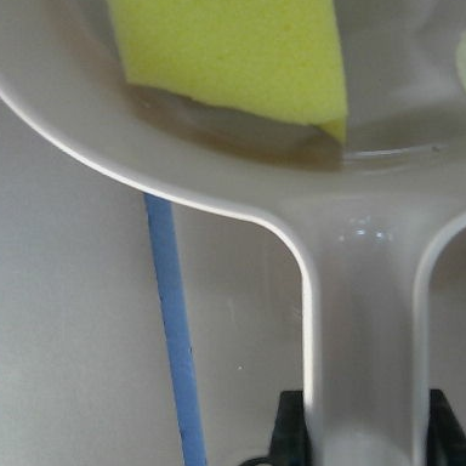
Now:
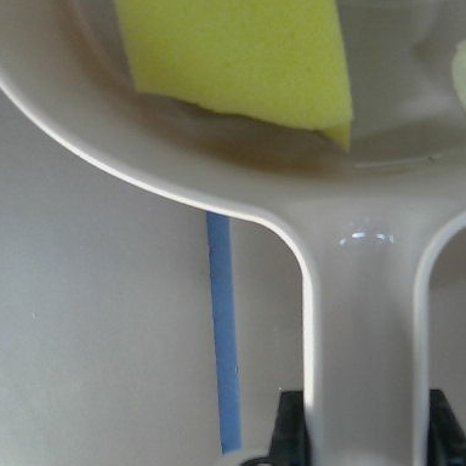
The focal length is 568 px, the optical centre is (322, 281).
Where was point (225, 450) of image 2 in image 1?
[185, 440]
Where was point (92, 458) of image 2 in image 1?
[40, 453]
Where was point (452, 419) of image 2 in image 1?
on the gripper
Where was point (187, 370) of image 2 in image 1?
[136, 354]
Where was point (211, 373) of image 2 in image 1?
[163, 356]
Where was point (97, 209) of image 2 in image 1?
[16, 177]
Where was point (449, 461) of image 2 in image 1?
on the gripper
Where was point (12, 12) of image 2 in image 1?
out of view
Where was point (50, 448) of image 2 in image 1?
out of view
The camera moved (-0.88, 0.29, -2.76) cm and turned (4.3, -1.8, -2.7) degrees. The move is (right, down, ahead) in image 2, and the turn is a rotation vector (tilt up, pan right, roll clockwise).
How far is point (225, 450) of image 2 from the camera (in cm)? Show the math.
In image 1: (185, 440)
Lens distortion: small
Corrected for the turn = (185, 440) rotated by (-4.3, 1.8, 2.7) degrees = (192, 479)
Disparity in x = 192 - 225 = -33 px
Pixels from centre = 192 - 322 = -130 px
Depth = (focal length × move right - pixels from centre × move ahead) / disparity = (568 × (-0.88) - (-130) × (-2.76)) / (-33) = (-499.84 - 358.8) / (-33) = -858.64 / (-33) = 26.0 cm
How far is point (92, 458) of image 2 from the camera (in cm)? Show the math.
In image 1: (40, 453)
Lens distortion: small
Corrected for the turn = (40, 453) rotated by (-4.3, 1.8, 2.7) degrees = (46, 484)
Disparity in x = 46 - 92 = -46 px
Pixels from centre = 46 - 322 = -276 px
Depth = (focal length × move right - pixels from centre × move ahead) / disparity = (568 × (-0.88) - (-276) × (-2.76)) / (-46) = (-499.84 - 761.76) / (-46) = -1261.6 / (-46) = 27.4 cm
